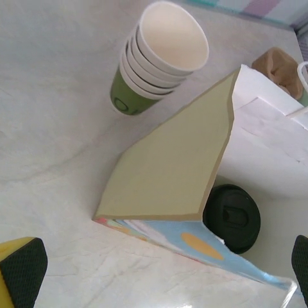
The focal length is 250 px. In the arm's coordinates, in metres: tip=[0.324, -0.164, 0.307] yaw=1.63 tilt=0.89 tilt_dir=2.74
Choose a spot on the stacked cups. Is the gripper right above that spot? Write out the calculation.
Stacked cups: at (158, 57)
Going straight down, the gripper lands at: (65, 241)
Error right in the picture ≈ 0.049 m
Error up in the picture ≈ 0.183 m
Picture right, in the arm's axes = (cos(yaw), sin(yaw)) = (cos(1.63), sin(1.63)) = (-0.059, 0.998)
Picture up, in the arm's axes = (-sin(yaw), cos(yaw)) = (-0.998, -0.059)
Move = error right * picture right + error up * picture up = 0.049 * (-0.059, 0.998) + 0.183 * (-0.998, -0.059) = (-0.186, 0.038) m
Target = tip + move = (0.324, -0.164) + (-0.186, 0.038) = (0.138, -0.126) m
Length of the move = sqrt((-0.186)^2 + 0.038^2) = 0.190 m
Lined up (within 0.02 m)? 0.190 >= 0.02, so no
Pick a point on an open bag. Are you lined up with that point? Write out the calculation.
Open bag: at (171, 161)
Going straight down, the gripper lands at: (65, 241)
Error right in the picture ≈ 0.046 m
Error up in the picture ≈ 0.061 m
Picture right, in the arm's axes = (cos(yaw), sin(yaw)) = (cos(1.63), sin(1.63)) = (-0.059, 0.998)
Picture up, in the arm's axes = (-sin(yaw), cos(yaw)) = (-0.998, -0.059)
Move = error right * picture right + error up * picture up = 0.046 * (-0.059, 0.998) + 0.061 * (-0.998, -0.059) = (-0.064, 0.042) m
Target = tip + move = (0.324, -0.164) + (-0.064, 0.042) = (0.260, -0.122) m
Length of the move = sqrt((-0.064)^2 + 0.042^2) = 0.077 m
Lined up (within 0.02 m)? 0.077 >= 0.02, so no
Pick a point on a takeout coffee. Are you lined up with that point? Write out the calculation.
Takeout coffee: at (231, 217)
Going straight down, the gripper lands at: (65, 241)
Error right in the picture ≈ 0.176 m
Error up in the picture ≈ 0.028 m
Picture right, in the arm's axes = (cos(yaw), sin(yaw)) = (cos(1.63), sin(1.63)) = (-0.059, 0.998)
Picture up, in the arm's axes = (-sin(yaw), cos(yaw)) = (-0.998, -0.059)
Move = error right * picture right + error up * picture up = 0.176 * (-0.059, 0.998) + 0.028 * (-0.998, -0.059) = (-0.038, 0.174) m
Target = tip + move = (0.324, -0.164) + (-0.038, 0.174) = (0.286, 0.010) m
Length of the move = sqrt((-0.038)^2 + 0.174^2) = 0.178 m
Lined up (within 0.02 m)? 0.178 >= 0.02, so no
